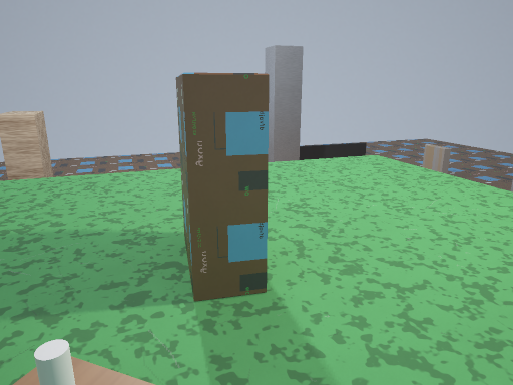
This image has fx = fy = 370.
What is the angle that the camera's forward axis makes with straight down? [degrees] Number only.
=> 74
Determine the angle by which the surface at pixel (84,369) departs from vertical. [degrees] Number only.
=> 90
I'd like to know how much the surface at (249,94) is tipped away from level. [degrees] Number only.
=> 90
